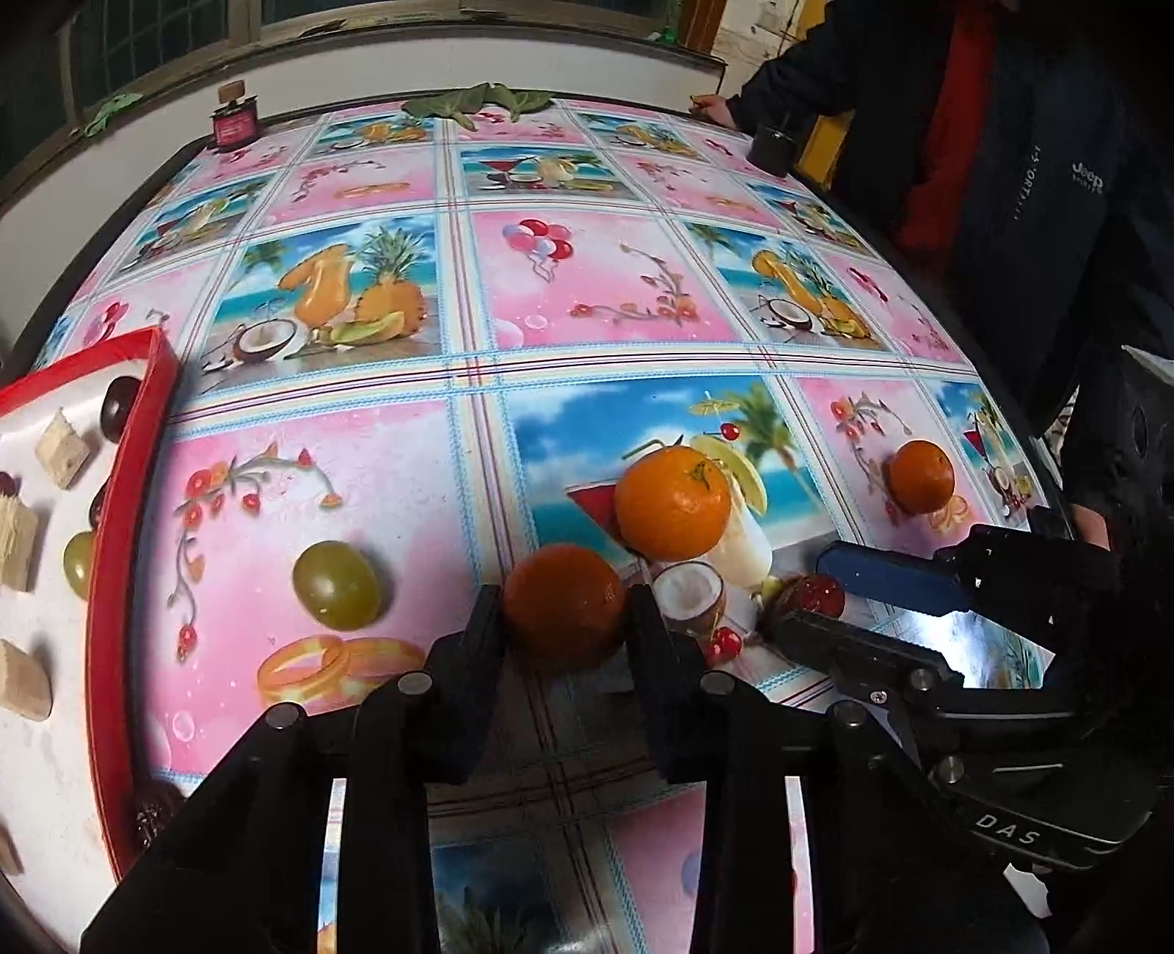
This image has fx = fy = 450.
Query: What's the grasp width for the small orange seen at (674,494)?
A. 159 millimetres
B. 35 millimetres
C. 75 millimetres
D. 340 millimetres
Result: B.
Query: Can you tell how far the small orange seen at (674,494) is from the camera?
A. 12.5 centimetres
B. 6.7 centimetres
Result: A.
